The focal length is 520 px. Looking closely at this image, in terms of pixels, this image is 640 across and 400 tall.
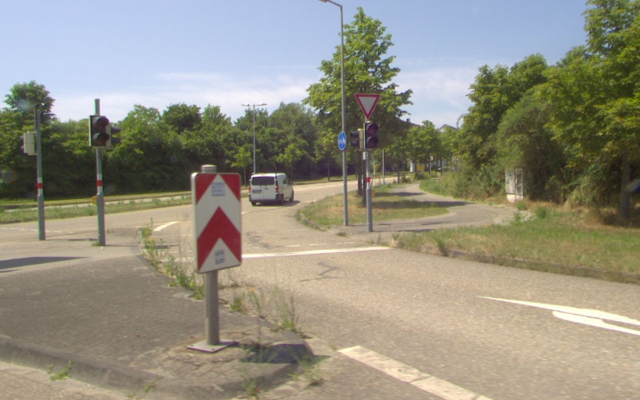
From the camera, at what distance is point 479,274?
849 centimetres

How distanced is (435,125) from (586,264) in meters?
67.2

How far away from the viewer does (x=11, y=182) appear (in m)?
50.5

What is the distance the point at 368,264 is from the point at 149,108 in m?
61.6

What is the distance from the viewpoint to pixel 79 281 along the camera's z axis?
770 cm

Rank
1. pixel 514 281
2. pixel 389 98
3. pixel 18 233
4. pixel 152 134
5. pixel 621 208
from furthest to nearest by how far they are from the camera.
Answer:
1. pixel 152 134
2. pixel 389 98
3. pixel 18 233
4. pixel 621 208
5. pixel 514 281

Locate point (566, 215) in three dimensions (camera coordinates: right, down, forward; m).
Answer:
(8.07, 0.48, 16.72)

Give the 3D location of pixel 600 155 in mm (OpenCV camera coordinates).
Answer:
(7831, -1196, 14177)

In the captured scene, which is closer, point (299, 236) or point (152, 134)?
point (299, 236)

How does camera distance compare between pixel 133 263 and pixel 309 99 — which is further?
pixel 309 99

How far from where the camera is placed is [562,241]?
1099 cm

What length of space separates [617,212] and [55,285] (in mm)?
14898

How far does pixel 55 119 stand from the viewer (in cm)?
5912

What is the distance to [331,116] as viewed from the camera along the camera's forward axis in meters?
26.0

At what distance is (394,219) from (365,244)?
240 inches

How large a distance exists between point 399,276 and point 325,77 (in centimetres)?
1829

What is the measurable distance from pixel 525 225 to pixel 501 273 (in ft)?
21.3

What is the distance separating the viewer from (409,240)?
39.3 feet

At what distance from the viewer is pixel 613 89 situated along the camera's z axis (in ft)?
47.0

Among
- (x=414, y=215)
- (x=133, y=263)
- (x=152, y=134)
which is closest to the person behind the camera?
(x=133, y=263)

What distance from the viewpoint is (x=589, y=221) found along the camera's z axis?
50.4 feet

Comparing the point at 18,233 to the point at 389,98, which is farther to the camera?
the point at 389,98

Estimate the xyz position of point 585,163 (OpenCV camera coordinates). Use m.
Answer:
(7.78, -1.03, 14.92)
